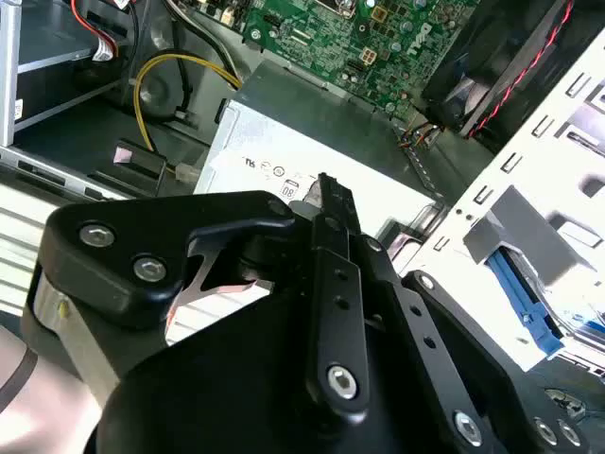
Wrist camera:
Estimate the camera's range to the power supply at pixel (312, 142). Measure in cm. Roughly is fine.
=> Its depth is about 21 centimeters.
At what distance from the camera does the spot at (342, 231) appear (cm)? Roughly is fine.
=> 13 centimeters from the camera.
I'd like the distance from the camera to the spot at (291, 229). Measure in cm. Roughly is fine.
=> I'd say 12 centimeters.
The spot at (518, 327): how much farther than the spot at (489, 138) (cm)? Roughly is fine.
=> Something like 29 centimeters.
